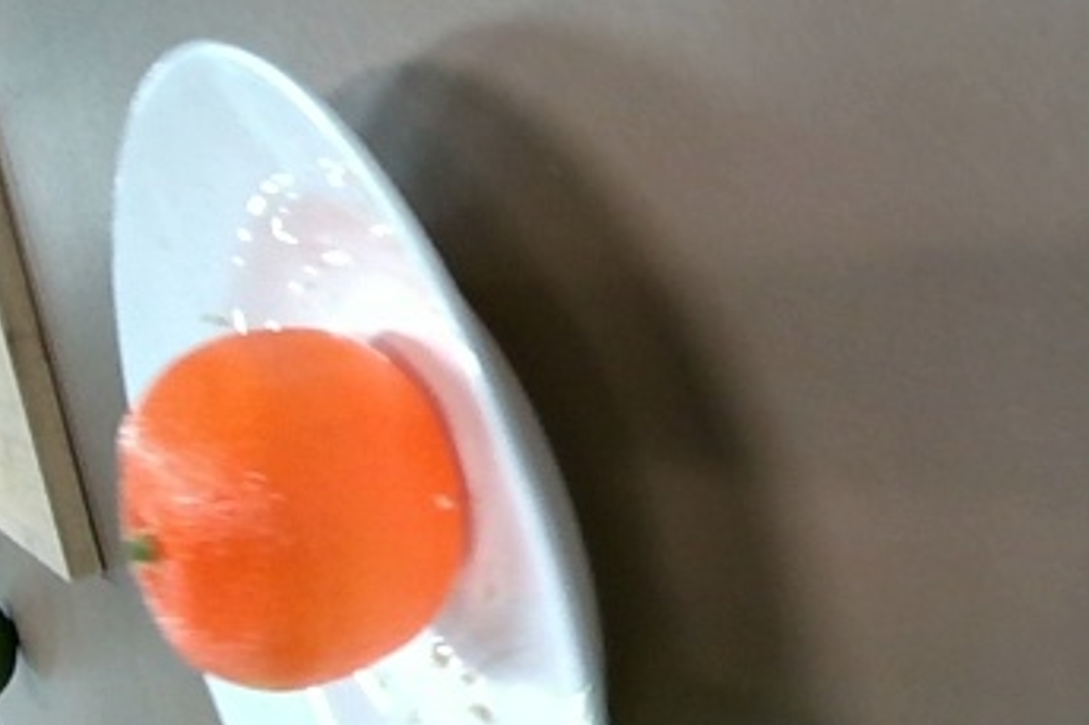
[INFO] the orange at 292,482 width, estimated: 6 cm
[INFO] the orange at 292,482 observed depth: 23 cm
